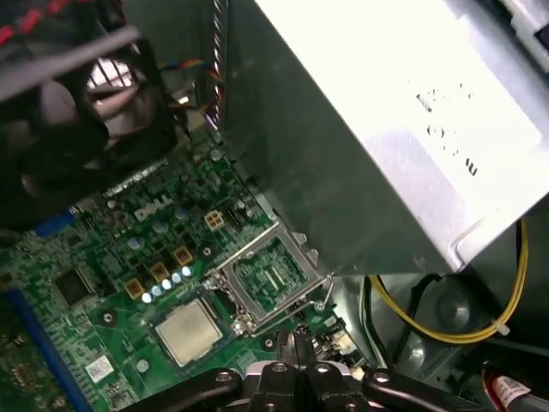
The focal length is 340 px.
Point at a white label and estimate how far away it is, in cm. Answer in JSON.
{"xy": [508, 390], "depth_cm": 19.1}
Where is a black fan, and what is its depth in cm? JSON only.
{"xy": [73, 137], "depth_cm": 13.4}
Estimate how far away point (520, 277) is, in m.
0.18
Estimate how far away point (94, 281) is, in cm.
22.1
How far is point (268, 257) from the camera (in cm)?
24.3
